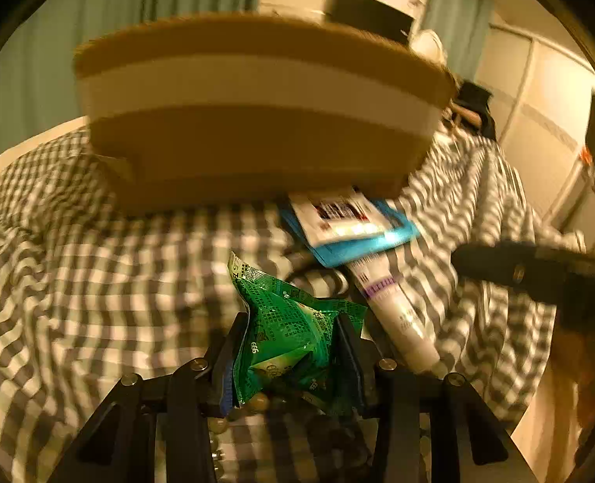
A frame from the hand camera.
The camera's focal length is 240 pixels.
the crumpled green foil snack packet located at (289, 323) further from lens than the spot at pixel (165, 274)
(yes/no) no
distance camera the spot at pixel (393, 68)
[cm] Depth: 11.7 cm.
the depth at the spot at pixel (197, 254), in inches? That's 5.6 in.
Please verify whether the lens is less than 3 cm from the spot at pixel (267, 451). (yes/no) no
